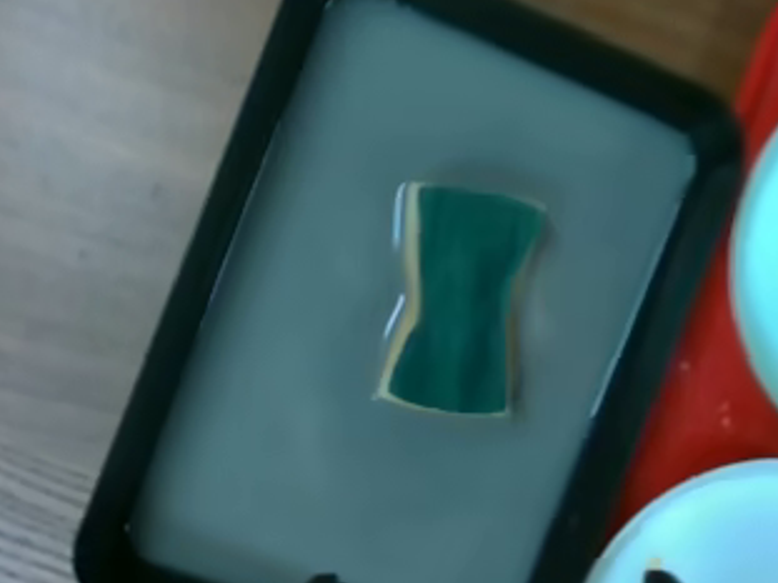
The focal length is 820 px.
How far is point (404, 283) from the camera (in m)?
0.341
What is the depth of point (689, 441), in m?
0.365
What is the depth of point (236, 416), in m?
0.334
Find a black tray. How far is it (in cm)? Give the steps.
Pixel: (283, 466)
Edge pixels: (187, 253), (640, 427)
Size in pixels = sqrt((640 - 187)^2 + (427 - 253)^2) = 485 px
True size ≈ 18.9 cm
Depth = focal length * true size / size in pixels = 820 * 18.9 / 485 = 32.0 cm
